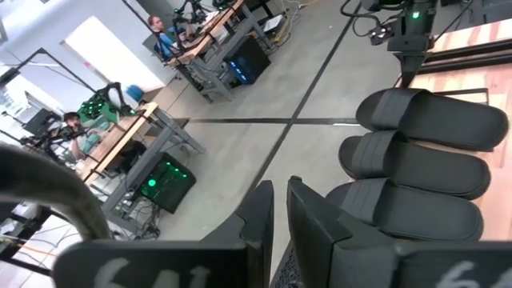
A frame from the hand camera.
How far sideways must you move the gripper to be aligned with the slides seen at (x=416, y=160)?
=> It's 0.271 m right.
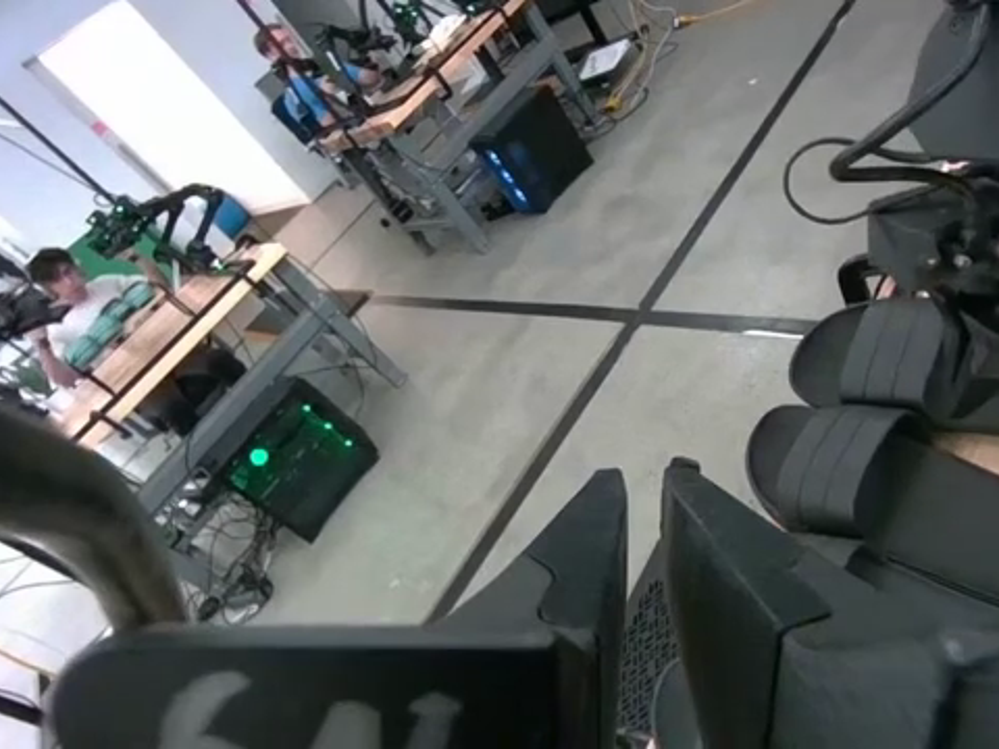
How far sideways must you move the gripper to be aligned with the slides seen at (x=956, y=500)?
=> It's 0.232 m right.
